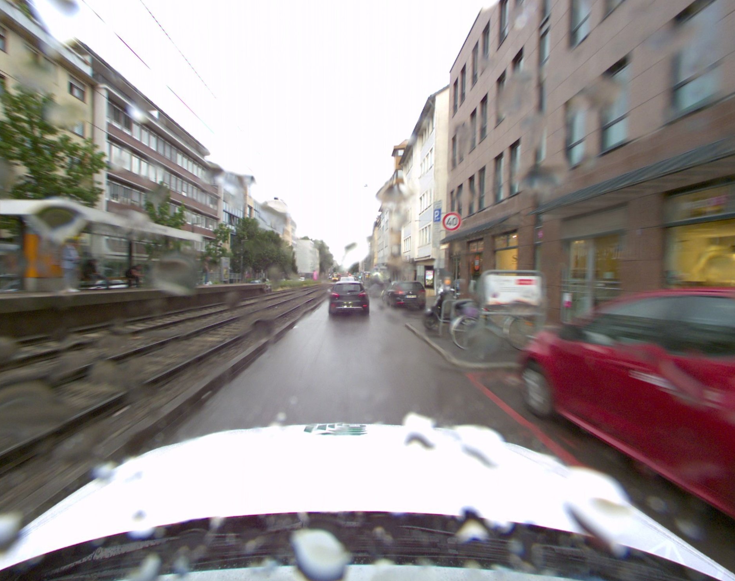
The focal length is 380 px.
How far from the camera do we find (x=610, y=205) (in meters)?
9.63

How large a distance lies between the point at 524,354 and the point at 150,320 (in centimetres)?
1328

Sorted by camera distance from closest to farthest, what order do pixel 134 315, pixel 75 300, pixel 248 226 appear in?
pixel 75 300
pixel 134 315
pixel 248 226

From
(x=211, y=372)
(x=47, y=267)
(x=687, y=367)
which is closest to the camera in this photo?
(x=687, y=367)

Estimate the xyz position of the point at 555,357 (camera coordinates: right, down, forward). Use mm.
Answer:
(1881, 664, 4096)

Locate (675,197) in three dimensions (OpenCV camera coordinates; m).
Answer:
(6.07, -1.84, 8.21)

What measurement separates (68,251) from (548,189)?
1553 centimetres

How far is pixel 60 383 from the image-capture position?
211 inches

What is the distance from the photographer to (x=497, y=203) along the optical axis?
16.6m

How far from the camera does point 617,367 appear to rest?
10.4 feet

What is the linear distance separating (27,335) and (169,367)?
6054 mm

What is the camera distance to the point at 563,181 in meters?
11.6

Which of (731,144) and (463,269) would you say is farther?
(463,269)

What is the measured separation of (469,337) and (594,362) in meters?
4.56

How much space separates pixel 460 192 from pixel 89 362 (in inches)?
800

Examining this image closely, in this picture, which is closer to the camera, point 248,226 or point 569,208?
point 569,208

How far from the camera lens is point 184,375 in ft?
20.2

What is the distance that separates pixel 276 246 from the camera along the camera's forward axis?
76155 mm

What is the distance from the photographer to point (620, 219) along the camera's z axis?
9338mm

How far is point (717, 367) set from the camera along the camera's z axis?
245cm

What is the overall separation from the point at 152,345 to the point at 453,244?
19041 mm

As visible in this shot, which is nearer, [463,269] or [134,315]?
[134,315]

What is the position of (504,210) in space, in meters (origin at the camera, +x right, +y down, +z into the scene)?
(5.40, -3.18, 15.82)
